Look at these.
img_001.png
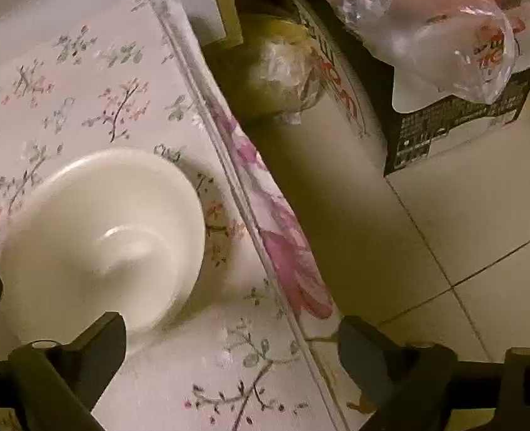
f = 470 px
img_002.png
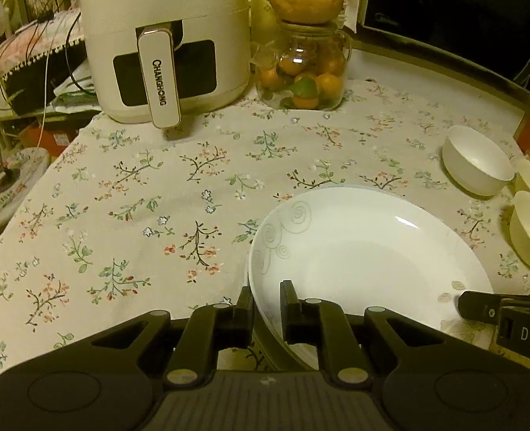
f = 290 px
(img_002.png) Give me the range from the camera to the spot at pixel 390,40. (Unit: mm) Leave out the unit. 480
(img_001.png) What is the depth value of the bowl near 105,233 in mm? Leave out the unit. 262
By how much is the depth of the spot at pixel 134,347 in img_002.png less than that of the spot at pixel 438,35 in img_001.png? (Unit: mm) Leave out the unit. 301
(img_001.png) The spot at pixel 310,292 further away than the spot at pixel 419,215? Nope.
